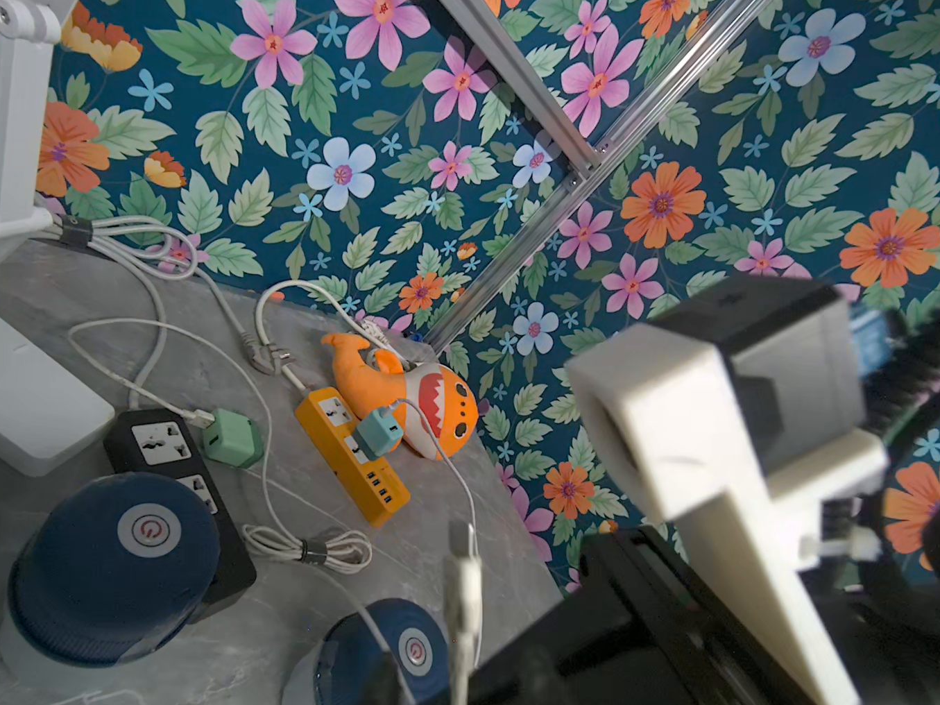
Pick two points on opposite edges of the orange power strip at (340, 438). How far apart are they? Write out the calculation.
True size ≈ 15.5 cm
Opposite edges: (309, 394), (393, 514)
Apparent size = √((393 − 309)² + (514 − 394)²) = 146 px
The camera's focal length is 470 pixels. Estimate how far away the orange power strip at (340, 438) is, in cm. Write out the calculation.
Distance from the camera = focal length × true size ÷ apparent size = 470 × 15.5 ÷ 146 = 49.9 cm
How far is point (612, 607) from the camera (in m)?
0.126
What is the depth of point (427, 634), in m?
0.334
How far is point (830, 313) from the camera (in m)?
0.085
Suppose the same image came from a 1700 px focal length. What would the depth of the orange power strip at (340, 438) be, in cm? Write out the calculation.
Distance from the camera = focal length × true size ÷ apparent size = 1700 × 15.5 ÷ 146 = 180.5 cm
